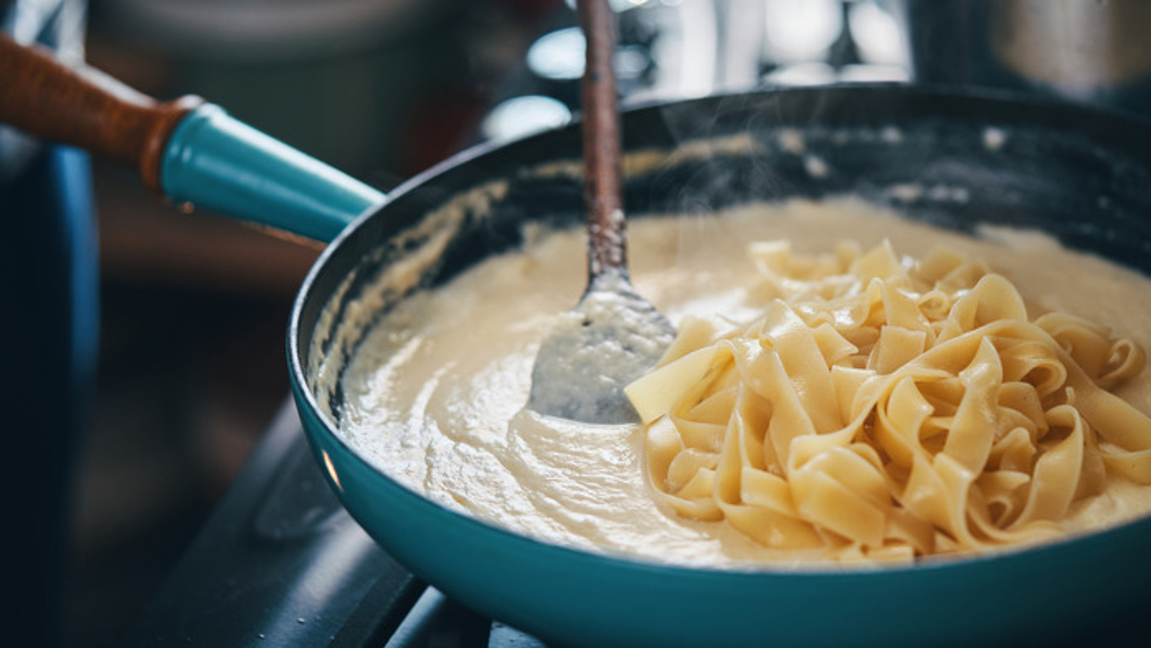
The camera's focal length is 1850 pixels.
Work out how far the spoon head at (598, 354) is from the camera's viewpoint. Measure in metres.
0.516m
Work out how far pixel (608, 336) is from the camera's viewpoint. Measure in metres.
0.522m
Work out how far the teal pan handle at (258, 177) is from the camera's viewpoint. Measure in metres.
0.519m
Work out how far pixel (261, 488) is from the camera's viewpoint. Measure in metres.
0.533m
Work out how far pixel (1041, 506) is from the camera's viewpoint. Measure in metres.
0.453m
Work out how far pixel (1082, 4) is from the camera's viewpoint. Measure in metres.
0.565m
